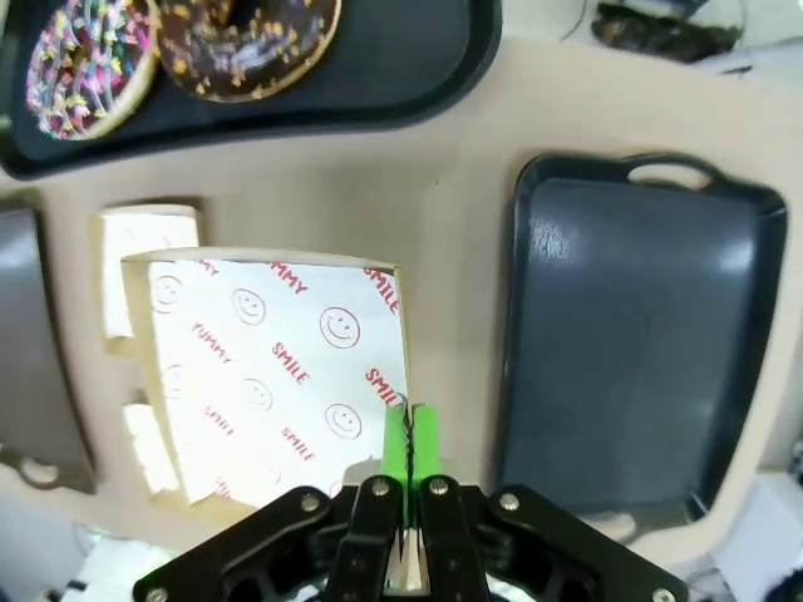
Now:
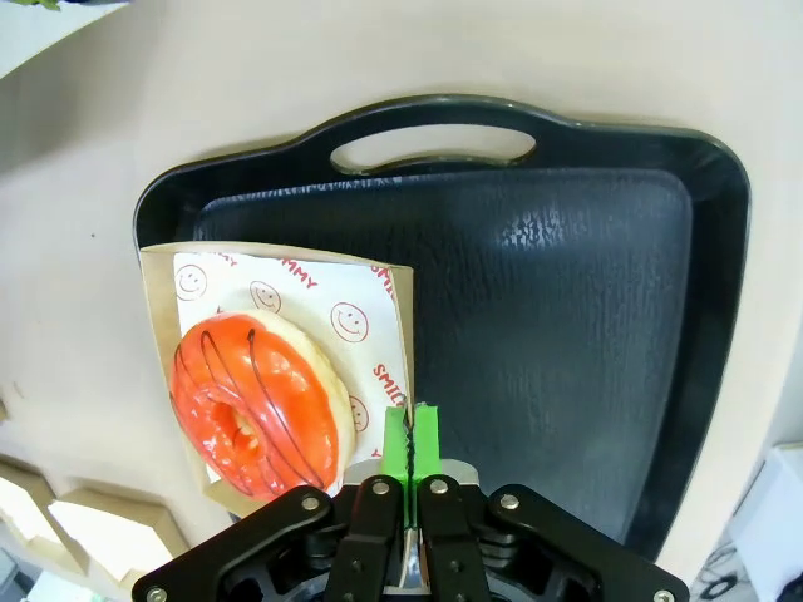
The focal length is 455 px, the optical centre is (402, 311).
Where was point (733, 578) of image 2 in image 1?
[710, 600]
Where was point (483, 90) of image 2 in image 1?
[684, 154]
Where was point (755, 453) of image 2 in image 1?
[784, 377]
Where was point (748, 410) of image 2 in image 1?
[781, 344]
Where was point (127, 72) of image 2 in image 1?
[495, 82]
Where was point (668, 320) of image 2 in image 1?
[748, 280]
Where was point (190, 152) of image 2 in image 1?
[536, 147]
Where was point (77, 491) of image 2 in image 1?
hidden
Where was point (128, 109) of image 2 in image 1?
[493, 107]
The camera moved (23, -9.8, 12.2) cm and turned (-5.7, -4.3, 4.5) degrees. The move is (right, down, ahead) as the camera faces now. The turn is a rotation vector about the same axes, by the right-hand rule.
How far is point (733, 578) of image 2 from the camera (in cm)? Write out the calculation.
In image 1: (710, 600)
Lens distortion: too large to triangulate
Estimated depth: about 165.1 cm
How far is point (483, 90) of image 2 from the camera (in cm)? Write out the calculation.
In image 1: (684, 154)
Lens distortion: too large to triangulate
Estimated depth: about 18.0 cm
